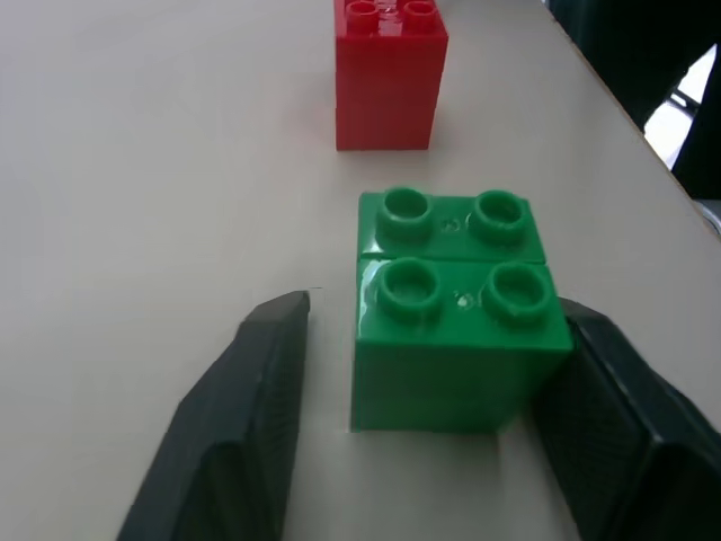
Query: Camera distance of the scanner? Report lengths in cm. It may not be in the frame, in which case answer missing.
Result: missing
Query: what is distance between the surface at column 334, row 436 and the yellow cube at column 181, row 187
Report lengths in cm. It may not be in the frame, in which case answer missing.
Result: missing
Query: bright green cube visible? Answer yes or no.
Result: Yes
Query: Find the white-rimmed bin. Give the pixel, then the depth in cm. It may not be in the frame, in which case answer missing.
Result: missing
